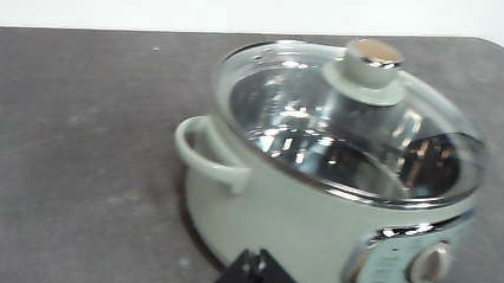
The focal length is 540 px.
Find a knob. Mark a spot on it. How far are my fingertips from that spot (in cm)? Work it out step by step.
Where the fingertips would meet: at (253, 268), depth ≈ 13.3 cm
Knob: at (431, 265), depth ≈ 39.2 cm
Forward = object depth - fingertip depth = 39.2 - 13.3 = 25.9 cm
Right of the fingertips ≈ 12.8 cm
Down from the fingertips ≈ 5.0 cm
Straight-line distance = √(forward² + right² + down²) = √(25.9² + 12.8² + 5.0²) = 29.3 cm
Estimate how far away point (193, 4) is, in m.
0.815
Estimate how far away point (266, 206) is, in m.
0.383
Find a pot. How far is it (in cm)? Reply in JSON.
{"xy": [370, 220], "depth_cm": 36.4}
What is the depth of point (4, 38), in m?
0.684
